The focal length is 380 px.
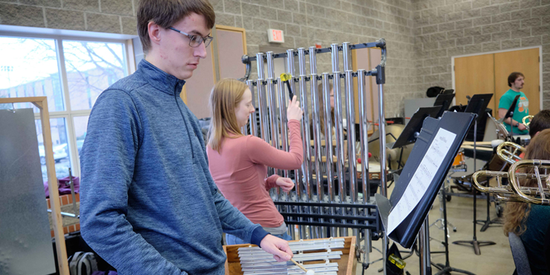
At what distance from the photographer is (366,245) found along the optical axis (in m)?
1.95

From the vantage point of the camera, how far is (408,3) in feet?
27.4

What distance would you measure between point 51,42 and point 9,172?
1.72 meters

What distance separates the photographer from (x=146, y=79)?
953mm

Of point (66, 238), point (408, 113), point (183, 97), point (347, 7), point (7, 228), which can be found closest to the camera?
point (7, 228)

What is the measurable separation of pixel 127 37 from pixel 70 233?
1866 mm

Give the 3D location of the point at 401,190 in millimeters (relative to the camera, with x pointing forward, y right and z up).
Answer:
(1205, 399, -169)

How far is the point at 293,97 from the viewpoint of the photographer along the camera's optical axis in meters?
1.90

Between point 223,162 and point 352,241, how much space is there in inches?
26.8

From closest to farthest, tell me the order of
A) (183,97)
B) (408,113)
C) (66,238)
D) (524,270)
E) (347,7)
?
(524,270)
(66,238)
(183,97)
(347,7)
(408,113)

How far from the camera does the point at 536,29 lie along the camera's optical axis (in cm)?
710

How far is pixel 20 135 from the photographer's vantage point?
2.03 metres

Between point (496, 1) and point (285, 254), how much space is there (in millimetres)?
8196

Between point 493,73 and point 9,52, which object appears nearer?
point 9,52

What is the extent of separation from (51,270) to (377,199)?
1859 millimetres

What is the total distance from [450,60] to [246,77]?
721 cm

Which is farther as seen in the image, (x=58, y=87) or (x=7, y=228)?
(x=58, y=87)

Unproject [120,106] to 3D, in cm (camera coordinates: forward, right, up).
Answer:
(83, -34, 7)

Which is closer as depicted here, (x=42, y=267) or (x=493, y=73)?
(x=42, y=267)

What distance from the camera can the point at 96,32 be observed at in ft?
11.0

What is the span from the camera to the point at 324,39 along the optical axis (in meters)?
6.10

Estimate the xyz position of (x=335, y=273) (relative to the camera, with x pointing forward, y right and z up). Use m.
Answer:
(1.19, 0.19, -0.43)

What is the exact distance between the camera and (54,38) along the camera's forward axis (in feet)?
10.8
